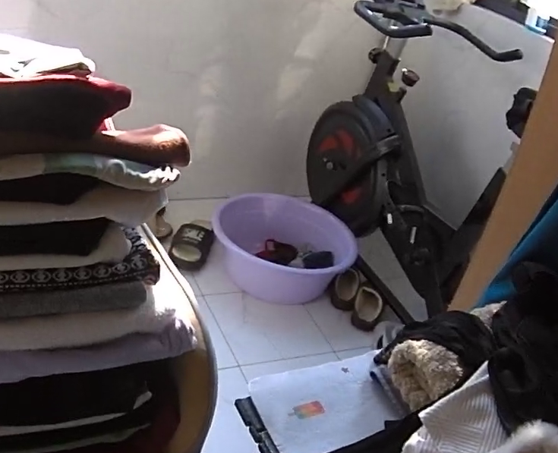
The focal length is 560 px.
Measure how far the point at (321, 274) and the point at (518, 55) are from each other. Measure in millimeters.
The segment joining the point at (321, 274) and the point at (518, 55) has a length of 900 mm.
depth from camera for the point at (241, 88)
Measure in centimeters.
The estimated depth of the point at (241, 88) from the camera is 202.9 cm.
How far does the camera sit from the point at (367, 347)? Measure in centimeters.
From the lens, the point at (367, 347) is about 165.1 cm away.
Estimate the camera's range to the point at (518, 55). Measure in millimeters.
The distance from the camera to the point at (518, 55) is 1525 mm.
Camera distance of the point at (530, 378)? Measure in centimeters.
Seen from the camera, the point at (530, 378) lies at a depth of 67.6 cm.
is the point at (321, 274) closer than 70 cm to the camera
no
